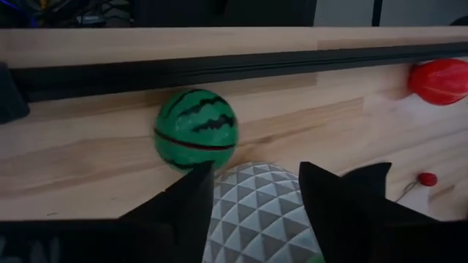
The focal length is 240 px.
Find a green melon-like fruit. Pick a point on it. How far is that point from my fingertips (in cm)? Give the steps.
Where the fingertips would meet: at (257, 175), depth: about 11.0 cm
Green melon-like fruit: at (195, 128), depth: about 16.7 cm
Ahead = object depth - fingertip depth = 16.7 - 11.0 = 5.7 cm
Right of the fingertips: about -3.8 cm
Down from the fingertips: about -2.3 cm
Straight-line distance = sqrt(ahead^2 + right^2 + down^2) = sqrt(5.7^2 + (-3.8)^2 + (-2.3)^2) = 7.2 cm
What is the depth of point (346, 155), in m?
0.30
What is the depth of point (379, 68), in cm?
29.1
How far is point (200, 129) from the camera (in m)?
0.17
